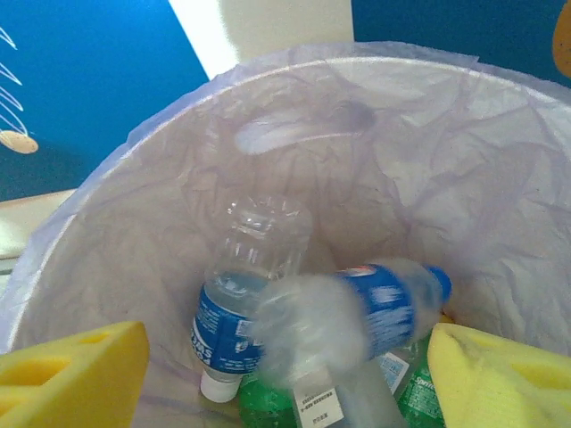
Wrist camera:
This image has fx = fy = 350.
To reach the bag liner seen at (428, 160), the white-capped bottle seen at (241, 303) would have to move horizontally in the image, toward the right.
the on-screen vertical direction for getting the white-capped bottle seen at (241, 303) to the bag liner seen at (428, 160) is up
